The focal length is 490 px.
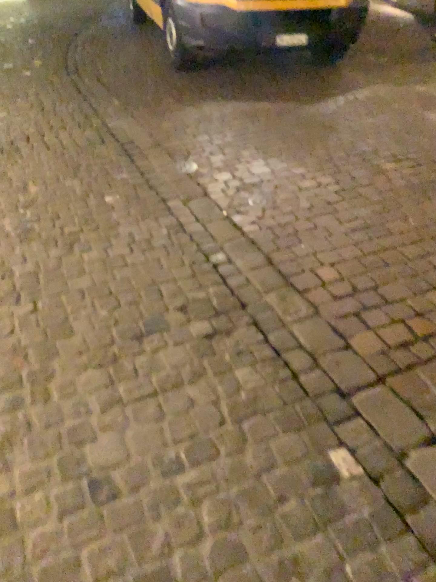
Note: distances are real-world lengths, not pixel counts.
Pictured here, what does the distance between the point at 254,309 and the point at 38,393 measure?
88 cm

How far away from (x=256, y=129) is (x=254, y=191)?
44.8 inches

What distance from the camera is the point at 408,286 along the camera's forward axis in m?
2.07

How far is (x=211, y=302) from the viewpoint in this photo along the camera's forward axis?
204 cm

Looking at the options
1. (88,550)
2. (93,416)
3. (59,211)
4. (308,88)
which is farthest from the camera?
(308,88)

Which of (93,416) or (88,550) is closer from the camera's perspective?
(88,550)

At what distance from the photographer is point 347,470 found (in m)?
1.38

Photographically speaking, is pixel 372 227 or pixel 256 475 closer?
pixel 256 475

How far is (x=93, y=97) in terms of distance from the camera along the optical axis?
4.78m

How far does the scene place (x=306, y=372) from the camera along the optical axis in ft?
5.59

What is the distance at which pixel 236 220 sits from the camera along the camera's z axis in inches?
103

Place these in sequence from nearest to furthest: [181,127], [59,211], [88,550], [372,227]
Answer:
[88,550] → [372,227] → [59,211] → [181,127]

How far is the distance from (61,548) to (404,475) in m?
0.93

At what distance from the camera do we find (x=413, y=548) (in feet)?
3.96

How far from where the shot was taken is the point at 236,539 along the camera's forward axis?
1.22 meters

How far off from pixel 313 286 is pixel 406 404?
0.69 m

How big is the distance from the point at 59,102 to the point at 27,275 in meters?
3.05

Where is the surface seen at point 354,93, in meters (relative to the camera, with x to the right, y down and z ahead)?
(1.32, -1.84, 4.68)

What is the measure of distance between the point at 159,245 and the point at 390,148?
196cm

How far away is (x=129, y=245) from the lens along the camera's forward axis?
95.2 inches

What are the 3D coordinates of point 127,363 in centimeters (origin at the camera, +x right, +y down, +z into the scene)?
(-32, 28, 173)

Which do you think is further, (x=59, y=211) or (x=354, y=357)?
(x=59, y=211)

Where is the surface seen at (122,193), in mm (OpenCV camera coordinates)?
(-570, -552, 2941)
